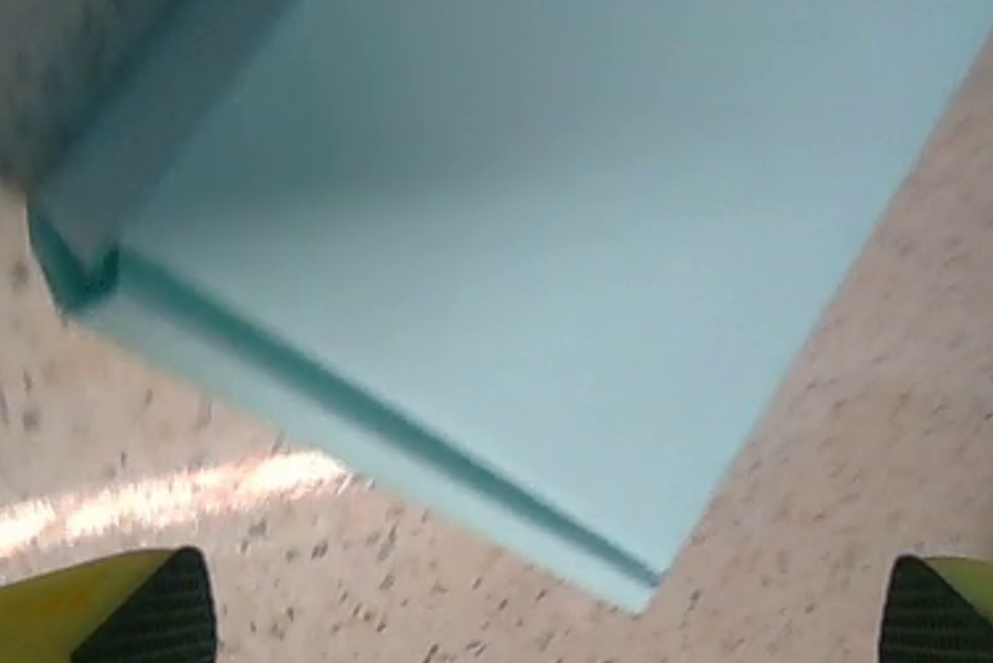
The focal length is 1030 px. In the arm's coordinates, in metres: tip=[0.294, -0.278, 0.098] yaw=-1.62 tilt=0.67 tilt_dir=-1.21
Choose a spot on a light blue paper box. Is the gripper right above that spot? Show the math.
Light blue paper box: pixel (495, 175)
Where the gripper would land: (353, 450)
Offset right in the image ~ 0.020 m
Offset up in the image ~ 0.033 m
Image right, in the arm's axes = (cos(yaw), sin(yaw)) = (cos(-1.62), sin(-1.62)) = (-0.049, -0.999)
Image up, in the arm's axes = (-sin(yaw), cos(yaw)) = (0.999, -0.049)
Move = offset right * image right + offset up * image up = 0.020 * (-0.049, -0.999) + 0.033 * (0.999, -0.049) = (0.032, -0.022) m
Goal = tip + move = (0.294, -0.278) + (0.032, -0.022) = (0.326, -0.300) m
Distance to move = sqrt(0.032**2 + (-0.022)**2) = 0.039 m
Lined up (within 0.02 m)? 0.039 >= 0.02, so no
